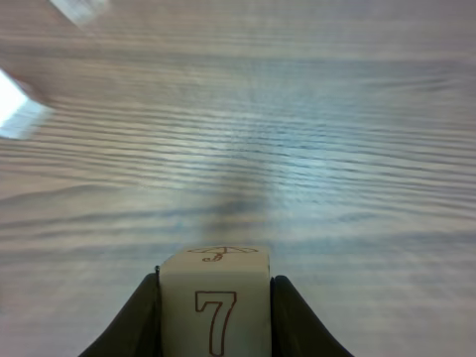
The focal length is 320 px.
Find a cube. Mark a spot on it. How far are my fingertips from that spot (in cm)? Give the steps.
Where the fingertips would meet: at (227, 295), depth ≈ 9.5 cm
Cube: at (214, 281), depth ≈ 7.9 cm
Ahead = object depth − fingertip depth = 7.9 − 9.5 = -1.6 cm
Right of the fingertips ≈ -0.3 cm
Down from the fingertips ≈ -0.9 cm
Straight-line distance = √(ahead² + right² + down²) = √((-1.6)² + (-0.3)² + (-0.9)²) = 1.9 cm
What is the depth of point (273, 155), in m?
0.20
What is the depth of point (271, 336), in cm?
7.8
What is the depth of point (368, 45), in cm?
20.0
